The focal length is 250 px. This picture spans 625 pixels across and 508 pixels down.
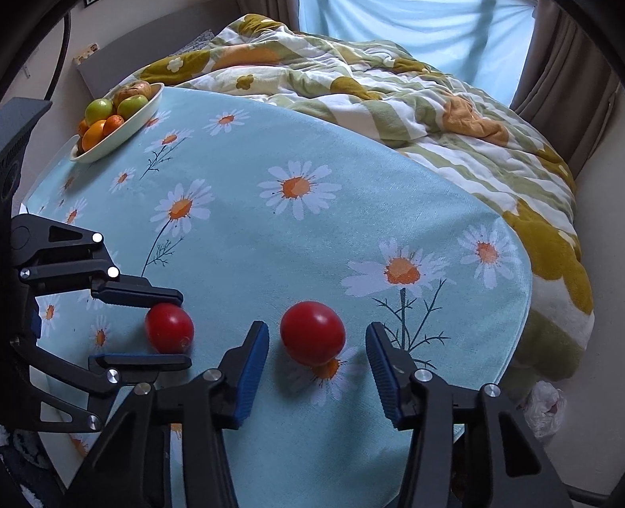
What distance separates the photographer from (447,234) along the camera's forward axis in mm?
155

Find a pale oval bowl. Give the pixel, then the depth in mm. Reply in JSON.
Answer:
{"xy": [128, 135], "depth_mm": 240}

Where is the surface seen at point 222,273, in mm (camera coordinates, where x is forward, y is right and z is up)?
(149, -57, -12)

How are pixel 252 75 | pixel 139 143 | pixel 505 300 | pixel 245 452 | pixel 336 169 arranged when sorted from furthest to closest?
pixel 252 75 > pixel 139 143 > pixel 336 169 > pixel 505 300 > pixel 245 452

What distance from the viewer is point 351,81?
53.2 cm

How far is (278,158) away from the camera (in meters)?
0.20

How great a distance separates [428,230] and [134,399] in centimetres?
18.6

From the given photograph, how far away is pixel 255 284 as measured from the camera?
0.14m

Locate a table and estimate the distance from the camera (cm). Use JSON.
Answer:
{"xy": [275, 242], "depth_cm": 15.8}

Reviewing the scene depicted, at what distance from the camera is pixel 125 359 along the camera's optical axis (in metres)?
0.09

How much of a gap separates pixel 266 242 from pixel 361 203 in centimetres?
7.1

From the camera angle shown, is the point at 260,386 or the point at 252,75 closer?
the point at 260,386

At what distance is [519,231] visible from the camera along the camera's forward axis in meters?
0.28

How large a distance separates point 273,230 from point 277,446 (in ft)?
0.44

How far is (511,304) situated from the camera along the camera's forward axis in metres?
0.11

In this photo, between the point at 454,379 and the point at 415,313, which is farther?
the point at 415,313

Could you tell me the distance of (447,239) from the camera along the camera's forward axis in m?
0.15

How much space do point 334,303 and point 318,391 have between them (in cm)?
5.1

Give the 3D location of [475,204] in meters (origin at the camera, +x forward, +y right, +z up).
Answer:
(0.168, 0.135, 0.043)
